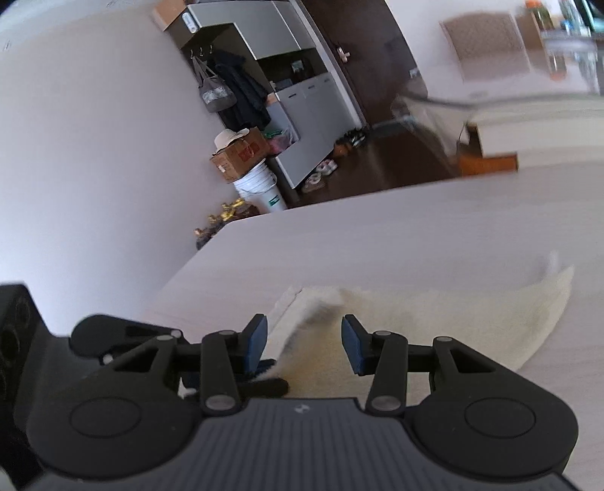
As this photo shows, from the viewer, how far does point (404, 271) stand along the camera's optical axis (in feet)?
0.778

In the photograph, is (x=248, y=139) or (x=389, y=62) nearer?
(x=248, y=139)

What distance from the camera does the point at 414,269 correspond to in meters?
0.233

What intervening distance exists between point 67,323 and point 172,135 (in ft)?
4.844

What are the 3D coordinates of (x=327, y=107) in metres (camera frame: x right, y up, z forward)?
(0.270, 1.585, 2.729)

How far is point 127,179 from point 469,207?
1.871 meters

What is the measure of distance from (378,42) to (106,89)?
2.762m

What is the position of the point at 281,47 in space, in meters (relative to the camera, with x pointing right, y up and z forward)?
(-0.203, 2.037, 2.203)

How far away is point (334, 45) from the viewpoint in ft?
8.734

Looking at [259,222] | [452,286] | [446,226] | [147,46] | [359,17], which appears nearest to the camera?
[452,286]

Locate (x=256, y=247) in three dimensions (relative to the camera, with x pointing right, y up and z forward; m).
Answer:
(-0.070, 0.011, 0.423)

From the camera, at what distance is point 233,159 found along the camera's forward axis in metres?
1.887

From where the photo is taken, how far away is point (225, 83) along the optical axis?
6.503ft

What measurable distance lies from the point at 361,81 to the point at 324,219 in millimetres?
3278

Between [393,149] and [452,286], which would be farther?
[393,149]

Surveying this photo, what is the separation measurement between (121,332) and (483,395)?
0.662ft

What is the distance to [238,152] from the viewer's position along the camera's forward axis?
6.297ft

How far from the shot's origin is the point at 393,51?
2405mm

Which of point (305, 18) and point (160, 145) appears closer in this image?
point (160, 145)

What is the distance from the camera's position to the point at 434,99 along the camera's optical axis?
308 millimetres

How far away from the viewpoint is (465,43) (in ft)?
3.082

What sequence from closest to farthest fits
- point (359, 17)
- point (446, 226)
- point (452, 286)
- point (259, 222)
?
point (452, 286), point (446, 226), point (259, 222), point (359, 17)

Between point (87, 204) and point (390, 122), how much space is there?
125.46 inches
